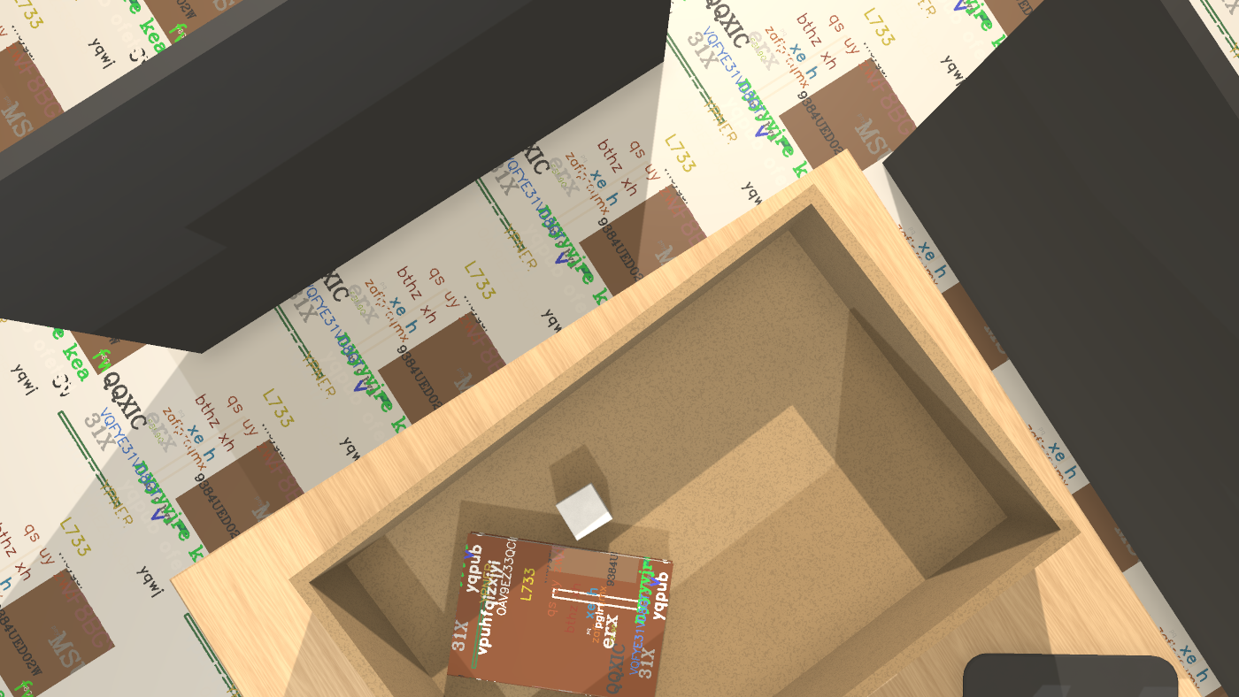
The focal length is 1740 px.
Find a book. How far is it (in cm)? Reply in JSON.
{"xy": [559, 617], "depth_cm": 175.4}
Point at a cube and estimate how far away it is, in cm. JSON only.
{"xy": [584, 511], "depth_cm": 175.2}
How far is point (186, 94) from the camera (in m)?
1.509
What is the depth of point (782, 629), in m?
1.788
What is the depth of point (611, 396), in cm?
179.9
